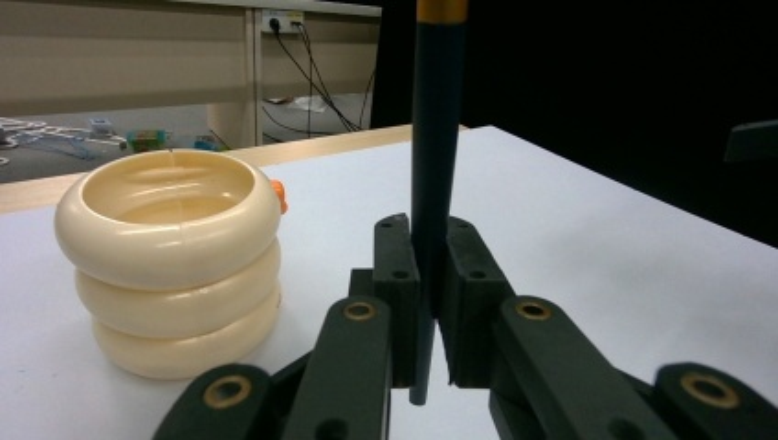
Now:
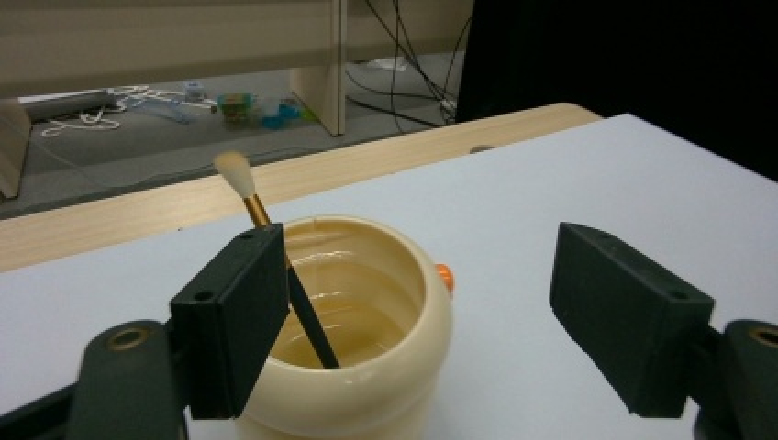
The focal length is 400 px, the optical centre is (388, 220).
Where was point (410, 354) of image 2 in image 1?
[231, 224]
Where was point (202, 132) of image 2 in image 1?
hidden
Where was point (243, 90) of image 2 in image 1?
[156, 127]
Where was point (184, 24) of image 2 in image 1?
[88, 56]
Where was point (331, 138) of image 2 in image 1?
hidden
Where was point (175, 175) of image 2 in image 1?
hidden
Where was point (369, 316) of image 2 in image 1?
hidden
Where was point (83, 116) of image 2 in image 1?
out of view
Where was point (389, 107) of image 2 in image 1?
hidden
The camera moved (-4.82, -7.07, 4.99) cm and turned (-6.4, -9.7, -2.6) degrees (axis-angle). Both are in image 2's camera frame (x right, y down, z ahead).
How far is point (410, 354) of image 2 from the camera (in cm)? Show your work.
Match in image 1: (231, 224)
Lens distortion: small
With the camera's turn undone = (231, 224) rotated by (6.4, 9.7, 2.6) degrees = (305, 175)
Shift in y = 175 - 354 = -179 px
Pixels from centre = 175 - 220 = -45 px
Depth = (focal length * move down - pixels from centre * move ahead) / shift = (400 * (-7.07) - (-45) * 4.99) / (-179) = (-2828 - (-224.55)) / (-179) = -2603.45 / (-179) = 14.5 cm
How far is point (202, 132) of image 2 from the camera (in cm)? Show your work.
Match in image 1: hidden, so can't triangulate
Depth by eye ≈ 176.6 cm
